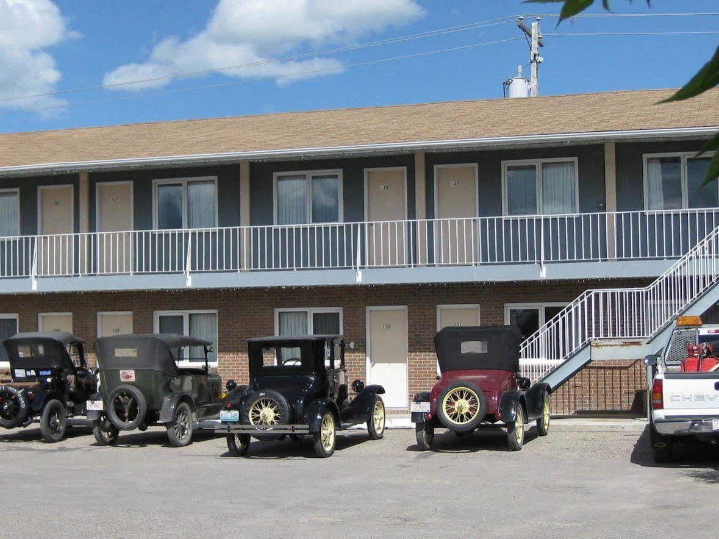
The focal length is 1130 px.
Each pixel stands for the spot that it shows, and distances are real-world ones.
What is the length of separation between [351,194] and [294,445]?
26.5 ft

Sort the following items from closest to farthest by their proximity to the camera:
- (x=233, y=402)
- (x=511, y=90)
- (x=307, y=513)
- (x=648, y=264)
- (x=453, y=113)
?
(x=307, y=513)
(x=233, y=402)
(x=648, y=264)
(x=453, y=113)
(x=511, y=90)

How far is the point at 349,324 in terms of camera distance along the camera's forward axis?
24.4 metres

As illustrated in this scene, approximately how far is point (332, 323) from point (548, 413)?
22.2ft

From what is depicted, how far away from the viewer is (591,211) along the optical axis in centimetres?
2345

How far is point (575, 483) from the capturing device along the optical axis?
13.3m

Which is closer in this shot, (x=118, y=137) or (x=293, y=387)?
(x=293, y=387)

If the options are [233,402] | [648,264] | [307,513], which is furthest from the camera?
[648,264]

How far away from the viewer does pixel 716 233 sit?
20.8 m

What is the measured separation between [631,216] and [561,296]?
2.12 meters

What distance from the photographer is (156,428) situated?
864 inches

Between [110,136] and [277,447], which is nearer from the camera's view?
[277,447]

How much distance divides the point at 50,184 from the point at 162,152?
349 centimetres

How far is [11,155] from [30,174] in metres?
2.06

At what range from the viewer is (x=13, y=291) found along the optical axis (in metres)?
25.4

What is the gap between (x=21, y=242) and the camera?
85.4 feet

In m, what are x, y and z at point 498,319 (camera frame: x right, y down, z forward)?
(2.88, 1.04, 23.57)

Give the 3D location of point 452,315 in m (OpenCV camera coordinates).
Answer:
(1.96, 0.97, 24.05)

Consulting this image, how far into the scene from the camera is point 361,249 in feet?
77.5

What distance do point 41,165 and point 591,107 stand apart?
1259 centimetres

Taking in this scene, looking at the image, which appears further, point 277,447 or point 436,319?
point 436,319

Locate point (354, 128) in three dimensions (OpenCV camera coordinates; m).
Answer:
(-0.13, -3.25, 26.06)

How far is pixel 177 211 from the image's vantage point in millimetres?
26211
